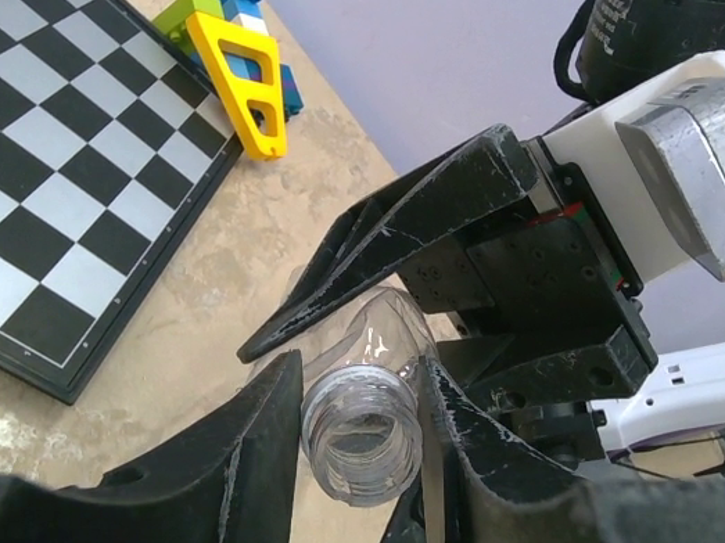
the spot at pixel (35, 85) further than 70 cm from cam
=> no
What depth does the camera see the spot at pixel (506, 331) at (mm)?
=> about 212 mm
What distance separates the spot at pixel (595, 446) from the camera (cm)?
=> about 42.1 cm
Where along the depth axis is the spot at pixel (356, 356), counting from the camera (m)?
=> about 0.153 m
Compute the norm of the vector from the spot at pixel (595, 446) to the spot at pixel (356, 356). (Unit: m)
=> about 0.348 m
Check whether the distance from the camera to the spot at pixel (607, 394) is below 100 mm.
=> no
